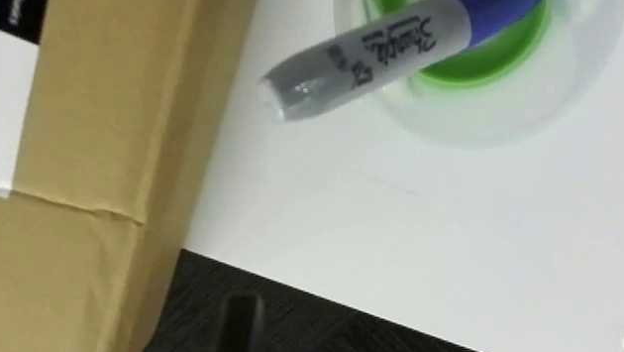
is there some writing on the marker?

yes, there's black lettering printed on its grey part.

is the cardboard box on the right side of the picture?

no, the cardboard box is on the left side.

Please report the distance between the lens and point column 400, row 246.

33.6 cm.

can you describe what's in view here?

a cardboard box takes up the left side, next to a white surface. a grey and blue sharpie marker lies over a round, see-through item with a bright green part near the top. past the edge of the white surface, there's a dark floor and a blurry dark shape at the bottom.

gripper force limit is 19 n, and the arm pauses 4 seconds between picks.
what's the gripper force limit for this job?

19 n

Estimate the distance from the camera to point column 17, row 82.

24.2 cm.

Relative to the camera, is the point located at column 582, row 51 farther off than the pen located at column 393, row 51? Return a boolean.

True

